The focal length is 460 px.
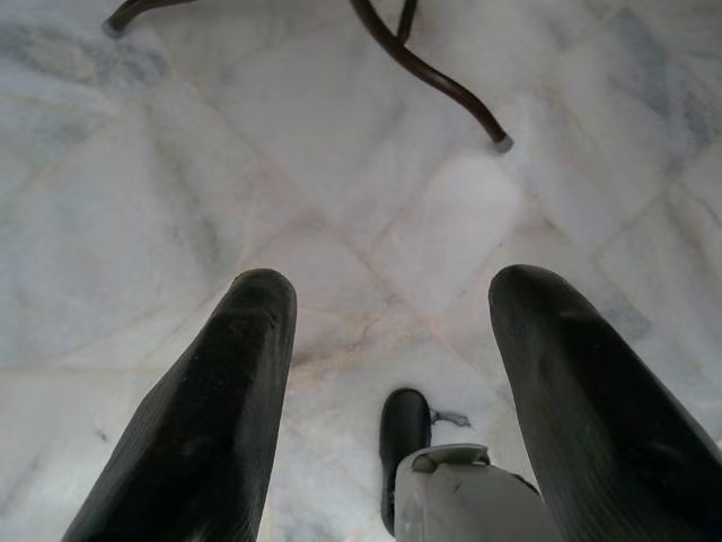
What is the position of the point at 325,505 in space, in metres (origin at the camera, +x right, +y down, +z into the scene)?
(-0.057, 0.324, 0.634)

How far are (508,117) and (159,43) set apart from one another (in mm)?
559

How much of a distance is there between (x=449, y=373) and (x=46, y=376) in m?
0.567

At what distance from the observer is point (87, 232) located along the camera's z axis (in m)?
0.662

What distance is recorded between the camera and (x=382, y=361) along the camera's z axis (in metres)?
0.661

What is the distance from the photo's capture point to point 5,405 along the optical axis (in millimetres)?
630

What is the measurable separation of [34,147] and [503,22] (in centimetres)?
76.9

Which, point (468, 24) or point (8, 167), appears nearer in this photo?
point (8, 167)

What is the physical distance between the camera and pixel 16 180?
665mm

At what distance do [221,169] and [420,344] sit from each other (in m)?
0.391

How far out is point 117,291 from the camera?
65.4 centimetres

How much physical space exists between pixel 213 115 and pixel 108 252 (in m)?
0.254

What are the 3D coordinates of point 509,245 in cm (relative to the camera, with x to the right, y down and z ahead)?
(21.7, -3.9, 69.7)

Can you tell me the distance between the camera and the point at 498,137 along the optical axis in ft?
2.231

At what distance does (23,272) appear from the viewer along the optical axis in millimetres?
651

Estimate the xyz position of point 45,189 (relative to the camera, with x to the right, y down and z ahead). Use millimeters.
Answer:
(-470, -120, 666)

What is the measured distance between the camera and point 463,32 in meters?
0.755

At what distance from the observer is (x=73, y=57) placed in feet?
2.281

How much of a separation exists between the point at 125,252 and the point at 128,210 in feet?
0.203

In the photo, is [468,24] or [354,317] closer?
[354,317]

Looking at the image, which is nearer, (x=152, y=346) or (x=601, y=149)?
(x=152, y=346)
